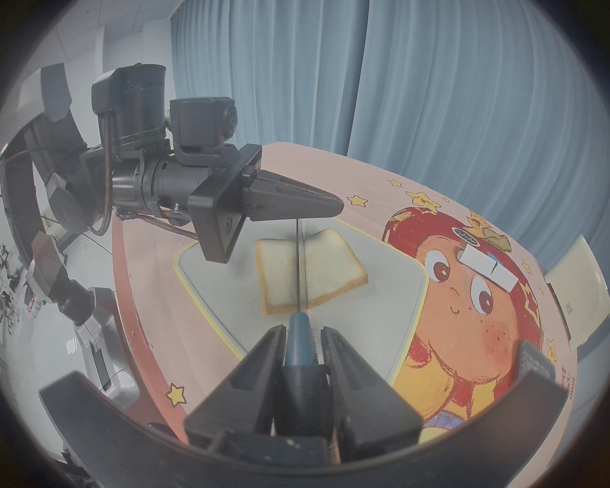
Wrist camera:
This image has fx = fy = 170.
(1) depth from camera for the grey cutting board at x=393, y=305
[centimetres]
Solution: 14.4 centimetres
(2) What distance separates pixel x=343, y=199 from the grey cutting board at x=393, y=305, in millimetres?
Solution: 191 millimetres
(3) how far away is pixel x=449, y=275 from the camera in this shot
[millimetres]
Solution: 172 millimetres
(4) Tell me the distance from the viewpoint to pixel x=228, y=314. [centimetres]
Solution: 13.3 centimetres
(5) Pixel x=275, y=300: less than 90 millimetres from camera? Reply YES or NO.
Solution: NO
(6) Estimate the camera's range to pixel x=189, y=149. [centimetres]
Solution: 8.2 centimetres
